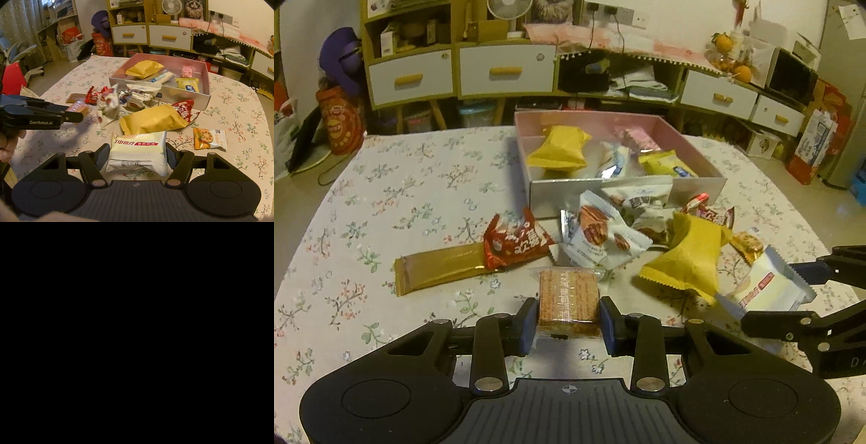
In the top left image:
### depth from camera for pixel column 224, row 147
Tell me briefly.
18.8cm.

### How far into the scene is pixel column 238, row 127, counting from the camera? Tell me briefly.
Roughly 22.4cm.

### Work out whether pixel column 173, row 177 or pixel column 65, row 74 is the more distant one. Tell me briefly.
That would be pixel column 65, row 74.

### Which is at a greater distance from the camera, pixel column 125, row 149 or the floor at column 56, row 71? Tell me briefly.
Farther: the floor at column 56, row 71

### The floor at column 56, row 71 is how far from pixel column 173, row 177? Tell me briefly.
Best guess: 187.1cm.

### Checking: how far is pixel column 54, row 40 from my camera right now? Tell me briefly.
162.4cm, roughly.

